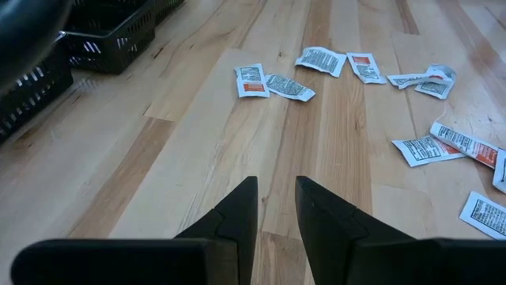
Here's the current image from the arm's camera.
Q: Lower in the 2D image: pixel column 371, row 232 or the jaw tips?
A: pixel column 371, row 232
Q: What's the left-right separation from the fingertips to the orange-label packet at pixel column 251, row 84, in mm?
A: left: 14
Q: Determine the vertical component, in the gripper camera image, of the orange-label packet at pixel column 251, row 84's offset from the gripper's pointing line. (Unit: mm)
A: up: 21
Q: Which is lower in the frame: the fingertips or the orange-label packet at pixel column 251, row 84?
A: the fingertips
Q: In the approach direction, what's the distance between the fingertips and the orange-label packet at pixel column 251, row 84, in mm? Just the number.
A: 195
